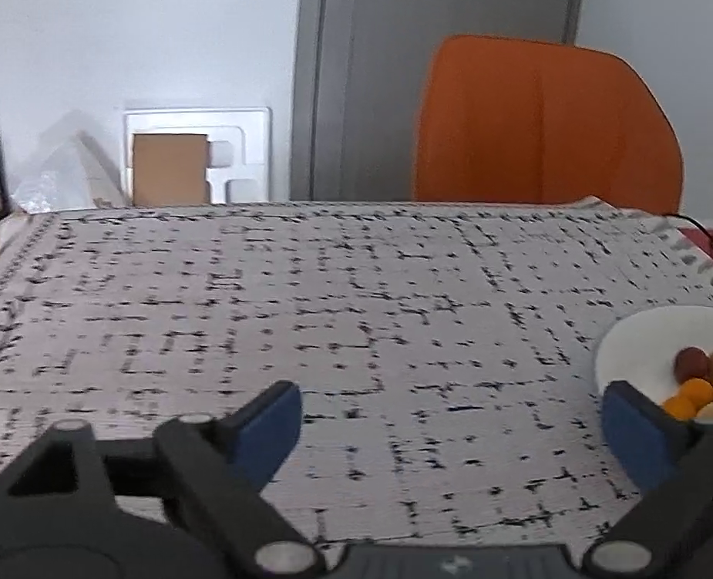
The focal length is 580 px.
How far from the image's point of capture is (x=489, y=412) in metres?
0.32

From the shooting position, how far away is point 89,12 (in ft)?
4.74

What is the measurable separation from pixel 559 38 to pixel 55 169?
1.61 meters

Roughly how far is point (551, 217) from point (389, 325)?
0.27 m

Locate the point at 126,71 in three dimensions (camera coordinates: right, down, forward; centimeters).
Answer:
(-72.1, -63.5, 155.4)

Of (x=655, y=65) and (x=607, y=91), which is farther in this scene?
(x=655, y=65)

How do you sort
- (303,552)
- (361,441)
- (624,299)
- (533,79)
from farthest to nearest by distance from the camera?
(533,79)
(624,299)
(361,441)
(303,552)

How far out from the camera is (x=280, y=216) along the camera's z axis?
541 millimetres

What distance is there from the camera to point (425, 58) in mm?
1635

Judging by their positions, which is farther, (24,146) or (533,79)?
(24,146)

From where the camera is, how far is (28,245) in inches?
18.35

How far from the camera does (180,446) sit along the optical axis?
9.1cm

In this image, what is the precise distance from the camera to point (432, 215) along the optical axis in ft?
1.83

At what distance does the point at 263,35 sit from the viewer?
61.29 inches

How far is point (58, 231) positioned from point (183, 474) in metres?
0.49

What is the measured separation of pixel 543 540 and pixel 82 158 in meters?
1.64

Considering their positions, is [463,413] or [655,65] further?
[655,65]

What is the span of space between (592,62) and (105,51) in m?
1.38

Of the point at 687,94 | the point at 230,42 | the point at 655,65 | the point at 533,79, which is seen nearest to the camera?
the point at 533,79

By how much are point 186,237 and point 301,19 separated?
127.2cm

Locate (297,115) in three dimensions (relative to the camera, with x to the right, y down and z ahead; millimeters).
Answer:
(-188, -521, 1684)

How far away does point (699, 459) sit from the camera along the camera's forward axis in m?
0.08

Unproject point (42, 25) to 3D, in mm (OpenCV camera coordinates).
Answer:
(-1003, -769, 1435)
